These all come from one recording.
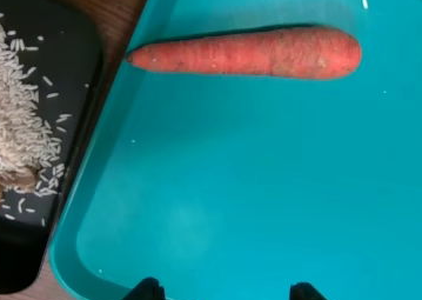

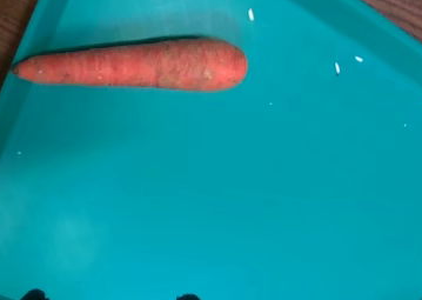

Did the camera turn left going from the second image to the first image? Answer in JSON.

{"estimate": "yes"}

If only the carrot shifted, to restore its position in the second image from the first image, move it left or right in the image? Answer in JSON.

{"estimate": "left"}

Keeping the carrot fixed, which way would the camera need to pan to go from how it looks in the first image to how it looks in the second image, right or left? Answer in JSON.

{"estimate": "right"}

